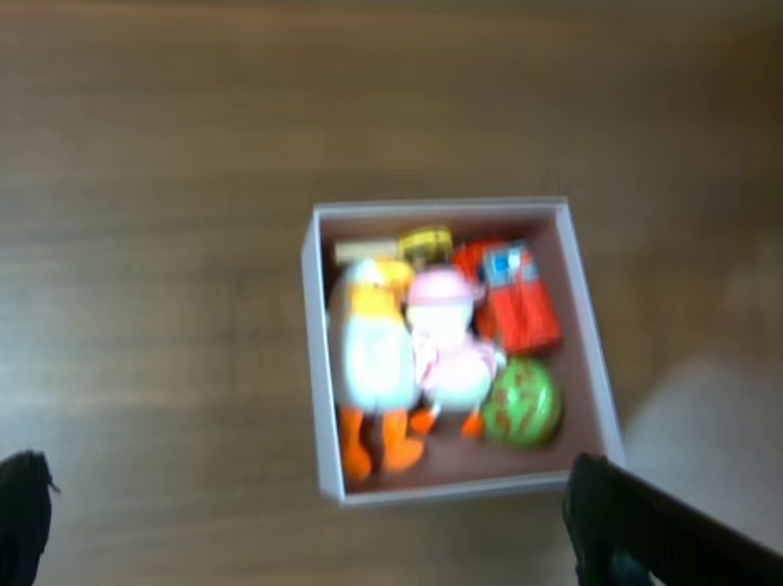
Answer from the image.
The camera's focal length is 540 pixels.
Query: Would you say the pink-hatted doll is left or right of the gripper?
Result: right
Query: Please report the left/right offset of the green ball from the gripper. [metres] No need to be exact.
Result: 0.15 right
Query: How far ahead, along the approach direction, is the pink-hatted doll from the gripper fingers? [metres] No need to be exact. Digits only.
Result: 0.24
